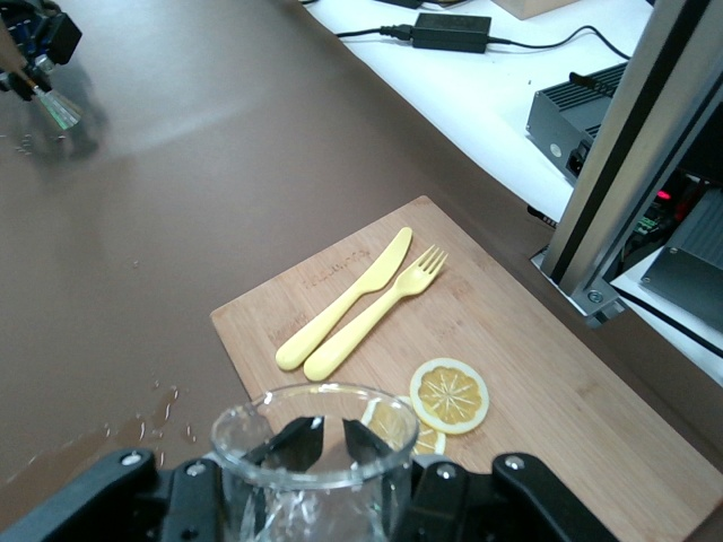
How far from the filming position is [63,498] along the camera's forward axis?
8.9 cm

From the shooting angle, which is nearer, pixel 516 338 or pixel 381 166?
pixel 516 338

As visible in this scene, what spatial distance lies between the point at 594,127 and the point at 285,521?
461mm

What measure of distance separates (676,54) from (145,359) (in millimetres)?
428

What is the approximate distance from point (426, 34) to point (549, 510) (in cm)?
66.4

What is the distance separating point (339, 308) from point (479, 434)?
147 millimetres

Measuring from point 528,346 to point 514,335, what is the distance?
13 mm

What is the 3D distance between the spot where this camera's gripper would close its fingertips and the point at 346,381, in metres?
0.18

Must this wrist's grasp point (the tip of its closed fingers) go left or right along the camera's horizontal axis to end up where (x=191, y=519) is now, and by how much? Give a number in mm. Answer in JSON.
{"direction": "left", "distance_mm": 25}

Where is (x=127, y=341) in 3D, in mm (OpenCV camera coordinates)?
(-216, 63, 396)

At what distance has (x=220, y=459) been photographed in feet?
0.36

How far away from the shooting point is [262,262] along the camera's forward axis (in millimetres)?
433

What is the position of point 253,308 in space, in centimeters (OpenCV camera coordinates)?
(-9.7, 3.2, 38.4)

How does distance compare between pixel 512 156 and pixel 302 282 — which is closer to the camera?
pixel 302 282

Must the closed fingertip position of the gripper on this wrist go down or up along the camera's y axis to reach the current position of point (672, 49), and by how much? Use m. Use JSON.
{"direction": "up", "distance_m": 0.169}

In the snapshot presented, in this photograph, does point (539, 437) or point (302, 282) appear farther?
point (302, 282)

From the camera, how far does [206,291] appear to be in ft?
1.38

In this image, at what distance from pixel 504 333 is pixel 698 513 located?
0.535 feet

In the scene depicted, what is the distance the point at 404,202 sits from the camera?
0.46 meters

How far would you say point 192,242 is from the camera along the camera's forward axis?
45.6 cm

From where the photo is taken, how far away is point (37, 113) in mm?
610

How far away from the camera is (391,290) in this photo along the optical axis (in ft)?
1.22

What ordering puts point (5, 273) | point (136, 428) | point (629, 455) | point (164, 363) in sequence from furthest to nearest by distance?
point (5, 273) > point (164, 363) > point (136, 428) > point (629, 455)

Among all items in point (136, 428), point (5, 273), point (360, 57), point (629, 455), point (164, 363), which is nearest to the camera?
point (629, 455)

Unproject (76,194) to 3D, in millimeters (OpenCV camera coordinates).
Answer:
(-340, -92, 511)

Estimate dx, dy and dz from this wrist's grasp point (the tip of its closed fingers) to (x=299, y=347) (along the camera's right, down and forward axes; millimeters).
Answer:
(-41, 0, 188)

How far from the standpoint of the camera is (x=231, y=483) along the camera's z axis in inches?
4.17
